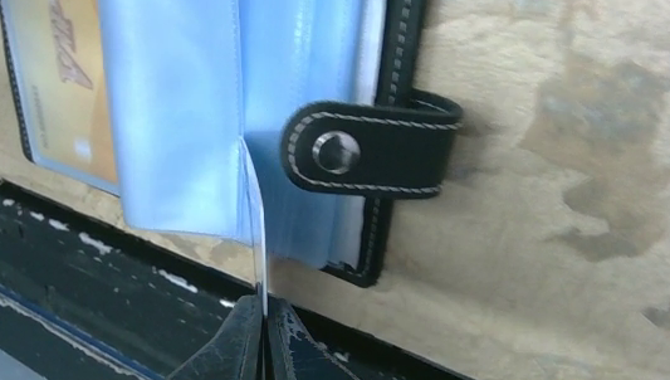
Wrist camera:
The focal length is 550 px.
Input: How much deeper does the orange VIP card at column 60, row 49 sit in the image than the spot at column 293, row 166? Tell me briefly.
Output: About 55 millimeters further away.
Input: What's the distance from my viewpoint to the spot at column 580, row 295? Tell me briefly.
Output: Looks like 144 millimeters.
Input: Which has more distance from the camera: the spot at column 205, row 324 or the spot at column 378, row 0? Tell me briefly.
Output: the spot at column 205, row 324
